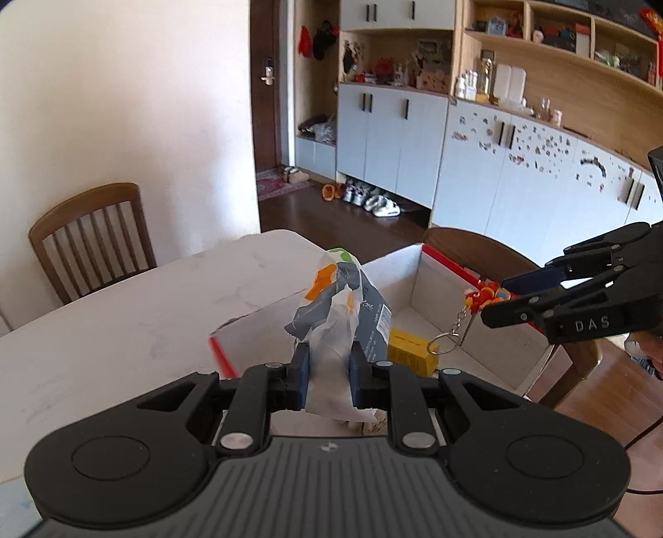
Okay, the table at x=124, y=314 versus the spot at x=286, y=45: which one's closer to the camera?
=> The table at x=124, y=314.
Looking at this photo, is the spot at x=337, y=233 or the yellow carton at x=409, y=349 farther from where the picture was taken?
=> The spot at x=337, y=233.
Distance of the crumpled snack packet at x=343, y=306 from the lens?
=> 0.4 feet.
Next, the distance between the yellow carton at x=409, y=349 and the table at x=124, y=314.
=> 1.4 feet.
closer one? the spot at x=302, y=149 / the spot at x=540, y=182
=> The spot at x=540, y=182.
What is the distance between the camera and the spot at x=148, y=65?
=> 2.5 feet.
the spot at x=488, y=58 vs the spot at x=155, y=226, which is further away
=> The spot at x=488, y=58.
